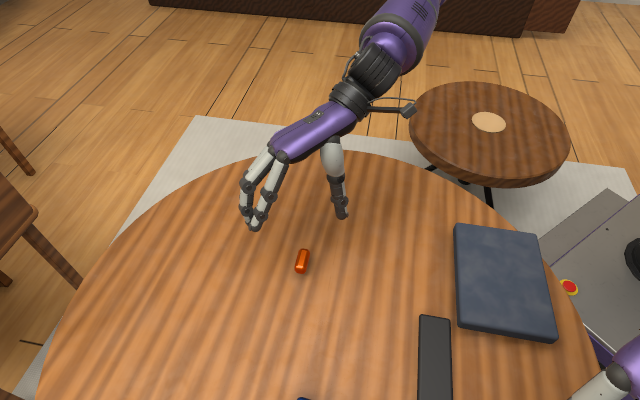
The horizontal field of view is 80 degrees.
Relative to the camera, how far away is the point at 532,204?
158.1cm

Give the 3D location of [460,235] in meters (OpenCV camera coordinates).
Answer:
(0.331, 0.084, 0.905)

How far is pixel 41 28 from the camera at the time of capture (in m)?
2.626

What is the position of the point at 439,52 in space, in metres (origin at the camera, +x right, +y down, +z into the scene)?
(0.757, -0.934, 2.429)

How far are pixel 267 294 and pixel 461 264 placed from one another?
43.5 cm

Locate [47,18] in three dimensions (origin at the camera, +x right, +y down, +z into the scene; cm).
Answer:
(-193.7, -129.0, 272.6)

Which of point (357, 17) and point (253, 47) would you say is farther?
point (357, 17)

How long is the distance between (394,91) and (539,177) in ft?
3.577

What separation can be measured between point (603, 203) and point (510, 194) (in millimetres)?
330

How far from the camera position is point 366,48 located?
29.93 inches

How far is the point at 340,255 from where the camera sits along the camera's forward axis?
90.8cm

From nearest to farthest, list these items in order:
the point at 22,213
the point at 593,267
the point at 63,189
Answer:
1. the point at 22,213
2. the point at 593,267
3. the point at 63,189

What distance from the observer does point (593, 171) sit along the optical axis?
1708 mm

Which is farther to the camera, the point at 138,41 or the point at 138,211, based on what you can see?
the point at 138,41

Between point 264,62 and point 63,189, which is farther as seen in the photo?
point 264,62

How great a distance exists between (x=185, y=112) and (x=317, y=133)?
149.9cm

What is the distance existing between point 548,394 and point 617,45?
270.8 cm

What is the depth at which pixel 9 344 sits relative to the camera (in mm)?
1216

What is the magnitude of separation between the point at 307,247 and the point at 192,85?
162.4cm

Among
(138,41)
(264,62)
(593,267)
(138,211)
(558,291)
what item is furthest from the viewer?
(138,41)

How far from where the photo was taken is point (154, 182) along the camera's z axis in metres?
1.656

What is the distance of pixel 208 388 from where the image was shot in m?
0.716

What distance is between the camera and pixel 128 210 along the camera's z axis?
157.7 cm
